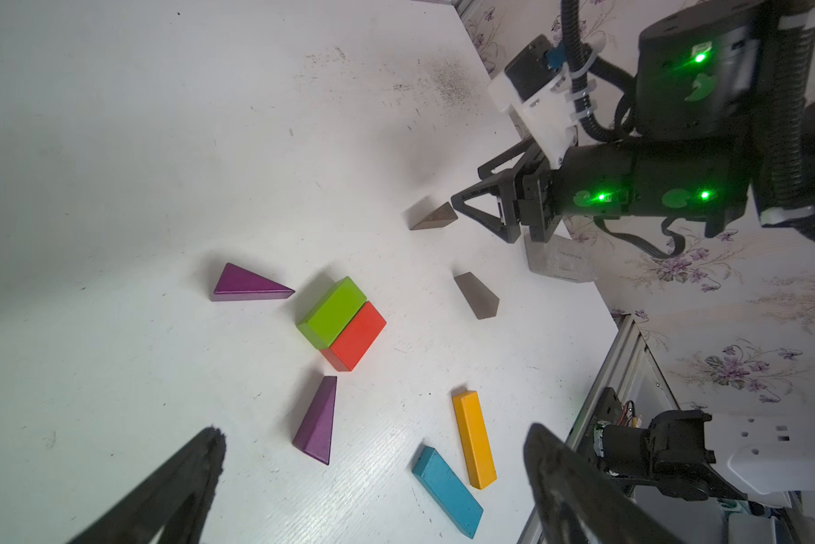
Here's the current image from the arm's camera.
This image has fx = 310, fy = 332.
Q1. Distance of the red block at (351, 344) from the gripper fingertips, in cm? Digits only.
A1. 18.6

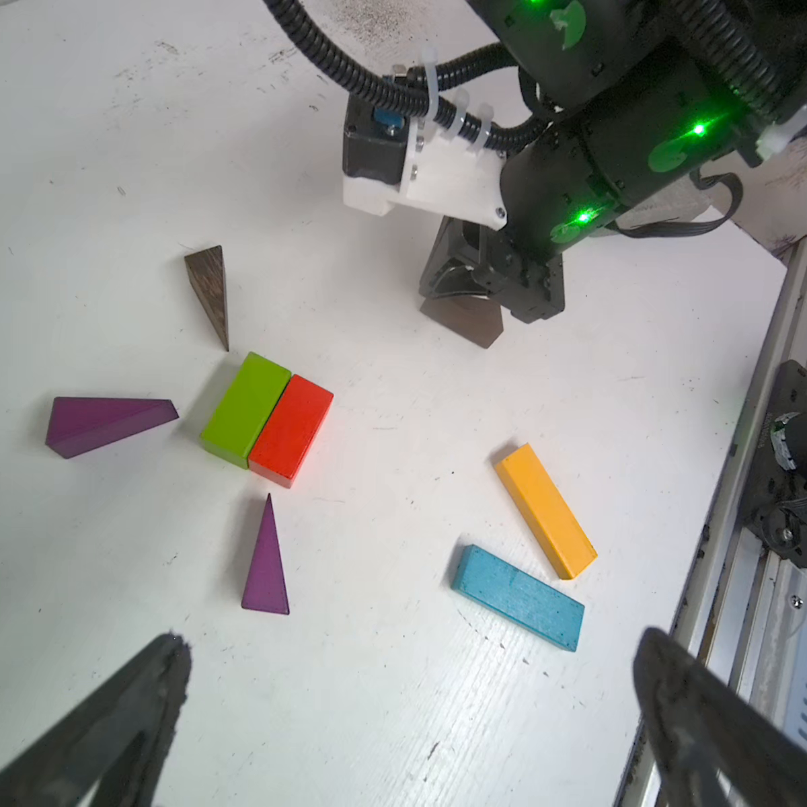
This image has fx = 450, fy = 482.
Q2. Distance of the green block at (229, 435) from the gripper fingertips, in cm? Digits only.
A2. 20.8

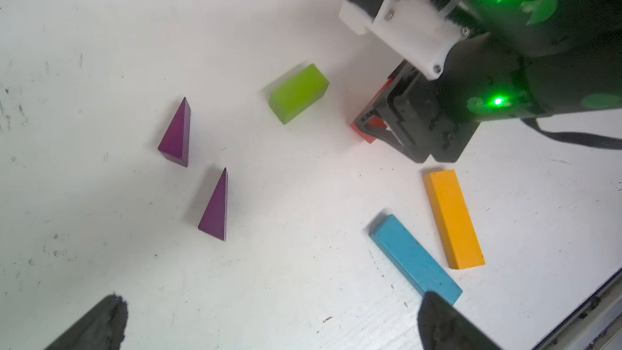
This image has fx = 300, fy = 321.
Q3. Distance of the green block from the gripper fingertips, in cm? Digits only.
A3. 24.5

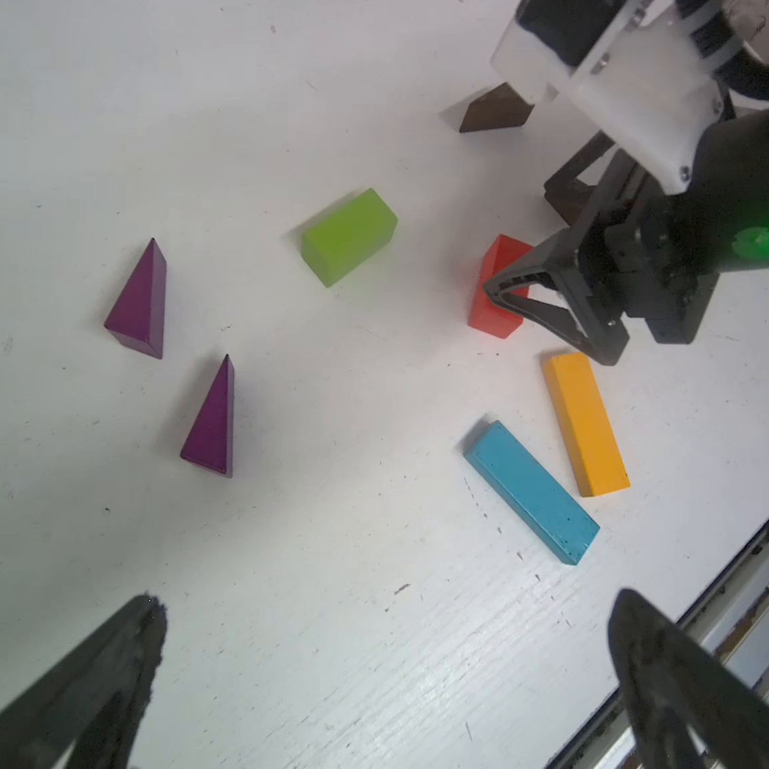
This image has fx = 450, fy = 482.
Q4. Distance of the red block at (505, 246) from the gripper fingertips, in cm? Digits only.
A4. 26.6

